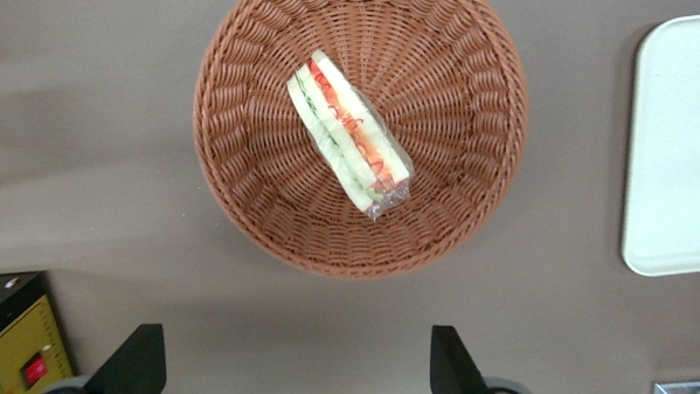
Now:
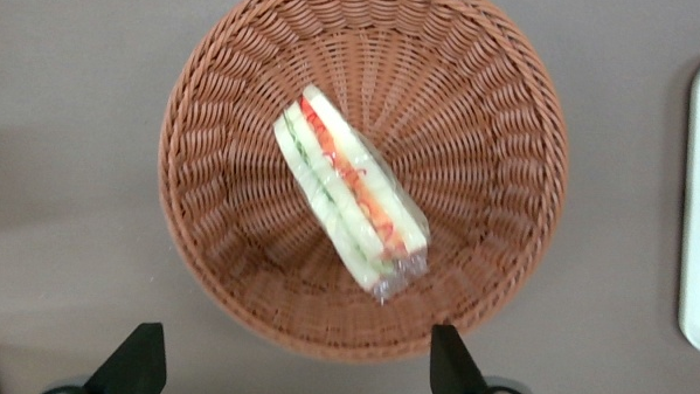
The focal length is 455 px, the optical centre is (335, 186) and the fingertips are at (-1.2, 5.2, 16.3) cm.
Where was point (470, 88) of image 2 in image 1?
[451, 53]
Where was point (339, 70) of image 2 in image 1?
[341, 37]
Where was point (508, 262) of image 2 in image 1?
[479, 197]
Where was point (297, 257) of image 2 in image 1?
[306, 195]
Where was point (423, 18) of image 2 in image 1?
out of view
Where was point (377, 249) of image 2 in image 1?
[371, 180]
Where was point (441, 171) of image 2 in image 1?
[425, 123]
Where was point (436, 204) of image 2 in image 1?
[421, 150]
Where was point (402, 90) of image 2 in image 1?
[394, 54]
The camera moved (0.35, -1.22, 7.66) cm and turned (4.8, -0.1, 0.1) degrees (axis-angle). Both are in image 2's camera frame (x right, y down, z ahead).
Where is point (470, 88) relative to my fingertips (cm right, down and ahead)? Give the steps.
In image 1: (451, 53)
Lens distortion: small
Corrected for the turn = (451, 53) rotated by (-4.8, 0.1, -0.1) degrees = (449, 93)
Disparity in x = 449 - 470 = -21 px
Pixels from centre = 449 - 335 = 114 px
Depth = (focal length × move right - pixels from centre × move ahead) / disparity = (455 × 0.35 - 114 × 7.66) / (-21) = (159.25 - 873.24) / (-21) = -713.99 / (-21) = 34.0 cm
Right of the camera = (x - centre x) × depth / focal length = (470 - 335) × 34.0 / 455 = 10.1 cm
Down from the camera = (y - centre y) × depth / focal length = (88 - 186) × 34.0 / 455 = -7.3 cm
From the fingertips = (right, down, depth) - fingertips = (10.1, -7.3, 34.0) - (-1.2, 5.2, 16.3) = (11.3, -12.5, 17.7) cm
Would the fingertips close on that exact spot? no
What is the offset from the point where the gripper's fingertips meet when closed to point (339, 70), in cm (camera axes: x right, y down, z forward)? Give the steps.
In image 1: (341, 37)
Lens distortion: small
Corrected for the turn = (341, 37) rotated by (-4.8, 0.1, -0.1) degrees = (341, 78)
Disparity in y = 78 - 70 = 8 px, too small to triangulate
Depth ≈ 34.7 cm
Right of the camera = (x - centre x) × depth / focal length = (339 - 335) × 34.7 / 455 = 0.3 cm
Down from the camera = (y - centre y) × depth / focal length = (70 - 186) × 34.7 / 455 = -8.8 cm
From the fingertips = (right, down, depth) - fingertips = (0.3, -8.8, 34.7) - (-1.2, 5.2, 16.3) = (1.5, -14.0, 18.4) cm
Would the fingertips close on that exact spot? no
